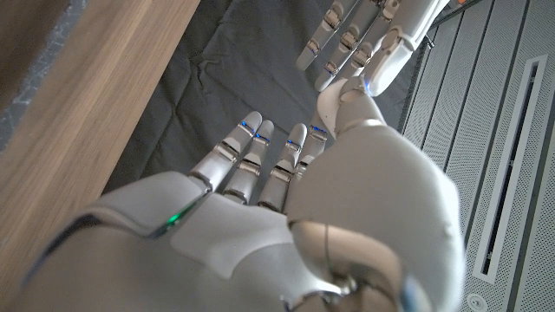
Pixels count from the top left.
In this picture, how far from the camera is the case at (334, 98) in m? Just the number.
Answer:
0.125
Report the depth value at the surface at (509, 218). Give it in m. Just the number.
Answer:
0.915
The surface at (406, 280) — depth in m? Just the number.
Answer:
0.044
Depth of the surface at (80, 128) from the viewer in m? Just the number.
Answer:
0.255
